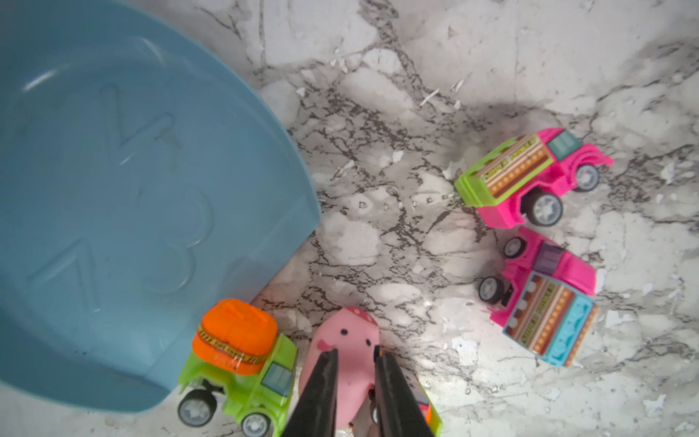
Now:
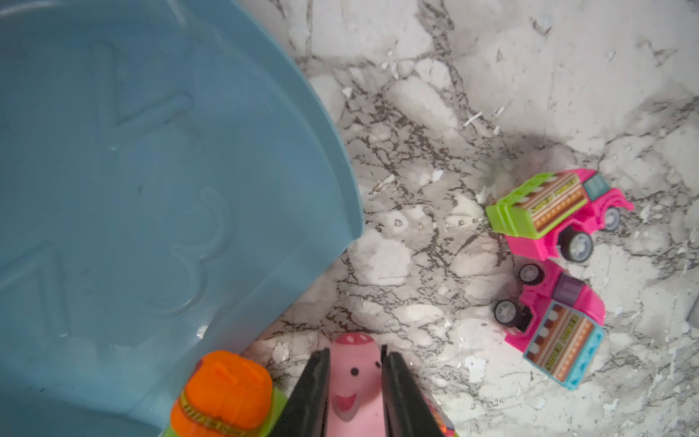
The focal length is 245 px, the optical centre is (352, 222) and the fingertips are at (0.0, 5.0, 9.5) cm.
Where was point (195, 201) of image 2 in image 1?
[182, 199]
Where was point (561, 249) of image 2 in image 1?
[527, 214]
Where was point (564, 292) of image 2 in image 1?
[544, 262]
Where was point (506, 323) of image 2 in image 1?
[489, 300]
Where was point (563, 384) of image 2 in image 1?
[546, 359]
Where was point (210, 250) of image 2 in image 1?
[197, 237]
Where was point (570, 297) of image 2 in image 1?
[550, 266]
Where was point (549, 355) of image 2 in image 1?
[526, 328]
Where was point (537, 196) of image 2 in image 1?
[493, 161]
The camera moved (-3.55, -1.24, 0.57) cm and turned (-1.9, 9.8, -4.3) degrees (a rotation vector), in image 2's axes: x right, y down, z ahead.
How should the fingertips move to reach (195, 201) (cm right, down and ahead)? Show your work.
In image 1: (182, 199)
Lens distortion: small
With the camera's turn undone = (182, 199) rotated by (1.9, -9.8, 4.3) degrees = (113, 170)
Shift in x = 113 - 195 = -82 px
Pixels from centre = 113 - 352 = -239 px
Depth = (focal length * move right - pixels from centre * move ahead) / shift = (245 * (-3.55) - (-239) * 0.57) / (-82) = (-869.75 - (-136.23)) / (-82) = -733.52 / (-82) = 8.9 cm
Right of the camera = (x - centre x) * depth / focal length = (195 - 352) * 8.9 / 245 = -5.7 cm
Down from the camera = (y - centre y) * depth / focal length = (201 - 222) * 8.9 / 245 = -0.8 cm
From the fingertips = (right, down, depth) - fingertips = (-5.7, -0.8, 8.9) - (0.0, 5.0, 9.5) = (-5.7, -5.8, -0.6) cm
Between the fingers? no
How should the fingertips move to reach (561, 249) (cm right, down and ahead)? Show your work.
In image 1: (527, 214)
Lens distortion: small
With the camera's turn undone = (527, 214) rotated by (1.9, -9.8, 4.3) degrees = (471, 217)
Shift in x = 471 - 561 = -90 px
Pixels from centre = 471 - 352 = 119 px
Depth = (focal length * move right - pixels from centre * move ahead) / shift = (245 * (-3.55) - 119 * 0.57) / (-90) = (-869.75 - 67.83) / (-90) = -937.58 / (-90) = 10.4 cm
Right of the camera = (x - centre x) * depth / focal length = (561 - 352) * 10.4 / 245 = 8.9 cm
Down from the camera = (y - centre y) * depth / focal length = (249 - 222) * 10.4 / 245 = 1.1 cm
From the fingertips = (right, down, depth) - fingertips = (8.9, 1.1, 10.4) - (0.0, 5.0, 9.5) = (8.9, -3.9, 0.9) cm
Between the fingers? no
